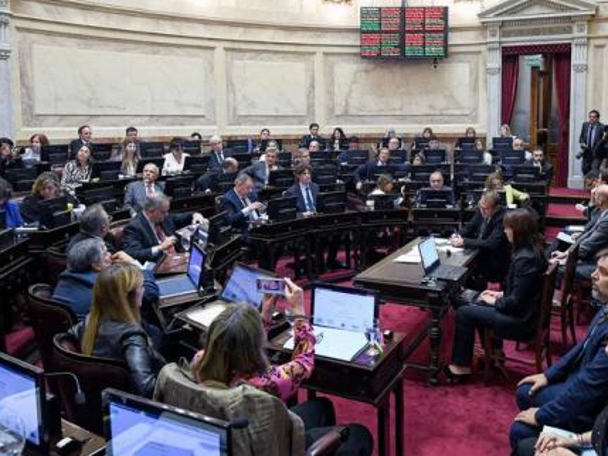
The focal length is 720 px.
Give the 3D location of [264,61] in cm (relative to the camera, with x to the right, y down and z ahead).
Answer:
(-83, -356, 1572)

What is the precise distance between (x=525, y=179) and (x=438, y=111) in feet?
21.3

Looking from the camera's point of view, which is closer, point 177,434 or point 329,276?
point 177,434

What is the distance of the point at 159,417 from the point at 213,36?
13669 millimetres

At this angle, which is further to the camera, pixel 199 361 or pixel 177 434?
pixel 199 361

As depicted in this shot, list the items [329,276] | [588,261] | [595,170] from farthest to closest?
1. [595,170]
2. [329,276]
3. [588,261]

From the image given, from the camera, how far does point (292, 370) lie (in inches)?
124

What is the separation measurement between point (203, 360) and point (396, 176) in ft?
28.2

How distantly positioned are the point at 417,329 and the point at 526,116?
12662mm

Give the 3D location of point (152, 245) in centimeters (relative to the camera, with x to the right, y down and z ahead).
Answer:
(-123, 15, 608)

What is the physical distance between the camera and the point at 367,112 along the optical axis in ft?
54.3

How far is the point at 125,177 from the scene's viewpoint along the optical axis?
970 cm

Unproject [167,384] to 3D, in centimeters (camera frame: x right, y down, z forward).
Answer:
(-49, 57, 267)

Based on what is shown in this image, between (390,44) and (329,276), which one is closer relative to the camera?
(329,276)

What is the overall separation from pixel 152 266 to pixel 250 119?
10566 millimetres

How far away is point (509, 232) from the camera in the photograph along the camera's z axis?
16.7ft

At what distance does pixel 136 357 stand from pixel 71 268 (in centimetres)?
147

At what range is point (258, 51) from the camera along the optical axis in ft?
51.4

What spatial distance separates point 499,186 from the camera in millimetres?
7989

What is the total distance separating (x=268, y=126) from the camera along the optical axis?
15.9 meters

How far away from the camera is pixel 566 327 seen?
5.95m

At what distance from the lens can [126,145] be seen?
10.9m

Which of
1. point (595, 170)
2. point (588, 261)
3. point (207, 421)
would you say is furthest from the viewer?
point (595, 170)
